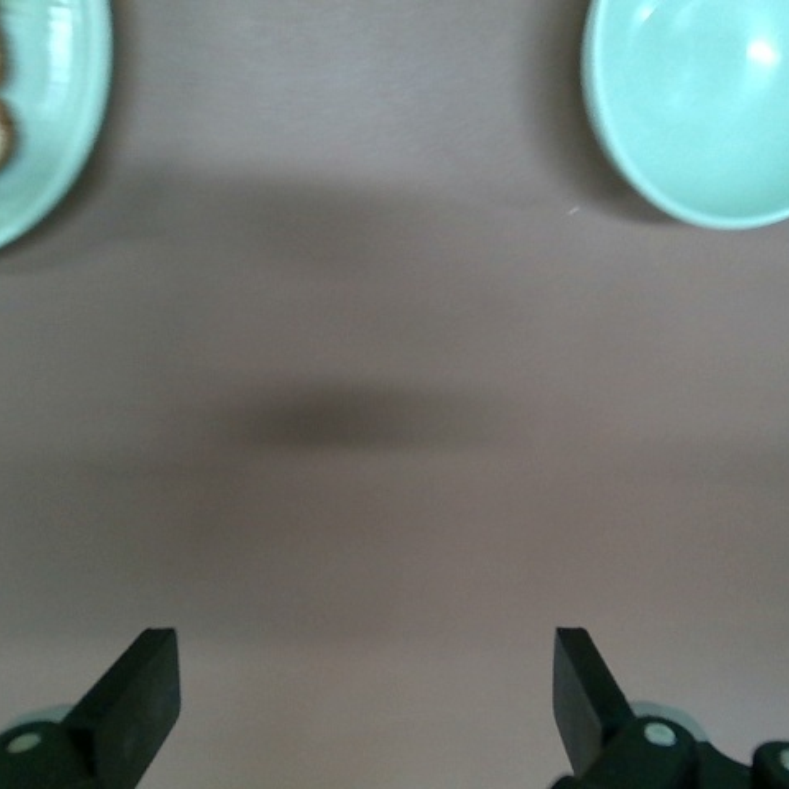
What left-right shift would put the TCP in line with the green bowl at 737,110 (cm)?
right: 15.6
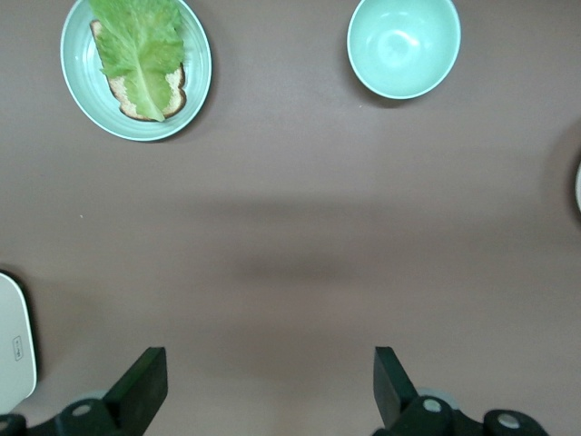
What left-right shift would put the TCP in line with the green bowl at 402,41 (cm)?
right: 15.2
